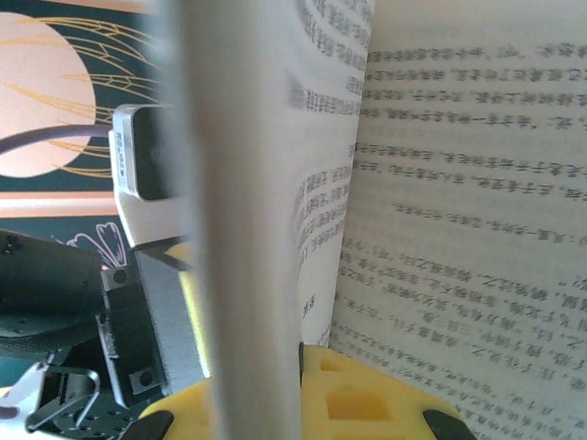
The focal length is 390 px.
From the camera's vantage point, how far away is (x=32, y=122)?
637 mm

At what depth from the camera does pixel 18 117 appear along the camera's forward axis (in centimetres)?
62.9

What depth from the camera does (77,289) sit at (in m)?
0.209

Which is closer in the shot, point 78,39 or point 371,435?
point 371,435

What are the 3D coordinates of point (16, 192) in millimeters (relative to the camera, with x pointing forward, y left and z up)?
(643, 467, 46)

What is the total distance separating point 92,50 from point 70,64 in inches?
1.67

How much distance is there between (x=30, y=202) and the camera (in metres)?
0.652

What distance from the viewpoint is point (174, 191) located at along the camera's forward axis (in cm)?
18.3

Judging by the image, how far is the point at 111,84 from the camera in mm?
667

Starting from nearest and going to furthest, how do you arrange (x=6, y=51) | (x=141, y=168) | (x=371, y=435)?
1. (x=371, y=435)
2. (x=141, y=168)
3. (x=6, y=51)

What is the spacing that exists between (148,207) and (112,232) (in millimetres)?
586

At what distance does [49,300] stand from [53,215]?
0.551 m

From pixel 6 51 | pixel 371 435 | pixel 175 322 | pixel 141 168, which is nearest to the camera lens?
pixel 371 435

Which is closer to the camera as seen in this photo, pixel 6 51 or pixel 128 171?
pixel 128 171

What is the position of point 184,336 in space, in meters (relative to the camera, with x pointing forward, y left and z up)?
(0.132, 0.037, -0.040)

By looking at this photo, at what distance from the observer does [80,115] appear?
65.9 centimetres

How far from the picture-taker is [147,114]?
17.0 cm

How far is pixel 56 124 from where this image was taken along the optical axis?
64.9 centimetres

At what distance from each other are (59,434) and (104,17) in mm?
649

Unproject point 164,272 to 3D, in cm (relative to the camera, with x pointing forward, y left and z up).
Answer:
(13.3, 4.4, -1.8)

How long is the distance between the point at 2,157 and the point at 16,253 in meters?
0.557

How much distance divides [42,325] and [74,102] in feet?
1.879

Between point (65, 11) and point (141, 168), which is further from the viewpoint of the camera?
point (65, 11)
